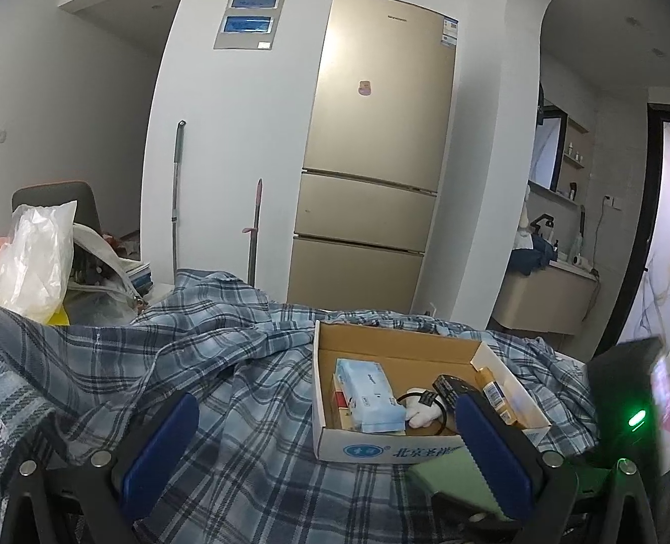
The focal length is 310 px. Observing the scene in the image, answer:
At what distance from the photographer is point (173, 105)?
4.467 ft

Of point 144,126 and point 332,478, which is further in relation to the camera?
point 144,126

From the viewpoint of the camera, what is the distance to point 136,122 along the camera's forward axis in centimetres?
275.2

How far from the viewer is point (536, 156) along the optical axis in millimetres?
1736

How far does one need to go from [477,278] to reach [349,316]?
1.106 meters

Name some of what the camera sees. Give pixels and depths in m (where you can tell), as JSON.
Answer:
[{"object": "box", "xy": [363, 449], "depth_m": 0.209}, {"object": "block", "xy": [448, 481], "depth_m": 0.174}, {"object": "gold fridge", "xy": [373, 165], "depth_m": 1.091}, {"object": "white plastic bag", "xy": [32, 259]}]

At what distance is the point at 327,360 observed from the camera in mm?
360

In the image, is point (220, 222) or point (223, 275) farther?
point (220, 222)

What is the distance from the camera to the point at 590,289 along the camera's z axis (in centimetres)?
139.4

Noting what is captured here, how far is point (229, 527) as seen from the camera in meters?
0.131

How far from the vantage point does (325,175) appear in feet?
3.585

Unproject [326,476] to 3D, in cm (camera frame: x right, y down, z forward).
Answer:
(-0.6, 15.8, 20.2)

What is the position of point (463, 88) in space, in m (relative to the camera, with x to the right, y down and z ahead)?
(0.719, -1.054, 1.417)

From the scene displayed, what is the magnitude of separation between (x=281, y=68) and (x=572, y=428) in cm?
178.1

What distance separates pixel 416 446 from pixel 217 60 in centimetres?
184.9

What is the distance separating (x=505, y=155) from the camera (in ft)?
3.873

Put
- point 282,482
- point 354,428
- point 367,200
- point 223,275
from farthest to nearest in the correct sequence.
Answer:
1. point 367,200
2. point 223,275
3. point 354,428
4. point 282,482

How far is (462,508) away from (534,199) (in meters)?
2.068
